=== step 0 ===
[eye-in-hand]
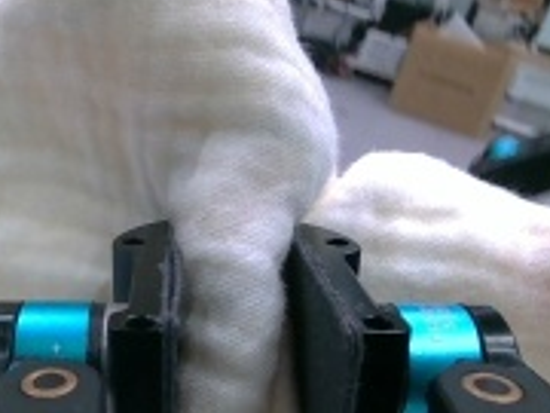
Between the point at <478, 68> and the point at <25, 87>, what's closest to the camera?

the point at <25, 87>

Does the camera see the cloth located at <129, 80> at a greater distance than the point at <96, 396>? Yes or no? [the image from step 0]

yes

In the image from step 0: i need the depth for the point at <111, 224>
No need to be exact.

13 centimetres

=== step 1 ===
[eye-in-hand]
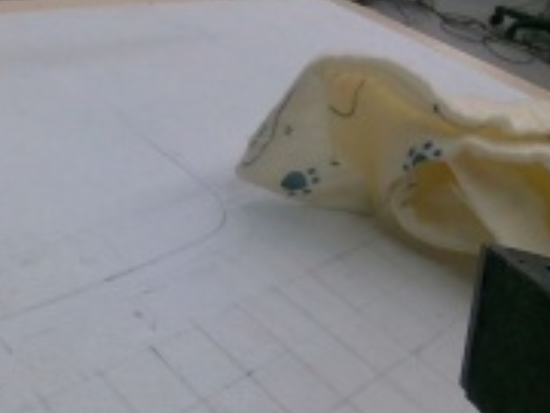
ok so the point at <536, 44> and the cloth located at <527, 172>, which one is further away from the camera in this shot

the point at <536, 44>

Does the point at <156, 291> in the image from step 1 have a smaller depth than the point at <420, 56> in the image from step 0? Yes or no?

yes

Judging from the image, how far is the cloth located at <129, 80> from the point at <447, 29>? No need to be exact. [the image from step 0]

315 centimetres

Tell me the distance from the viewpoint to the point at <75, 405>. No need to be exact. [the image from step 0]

6 centimetres

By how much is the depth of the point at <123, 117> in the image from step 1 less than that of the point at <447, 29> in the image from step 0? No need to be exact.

277 centimetres

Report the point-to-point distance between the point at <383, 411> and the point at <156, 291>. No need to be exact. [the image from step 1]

8 centimetres

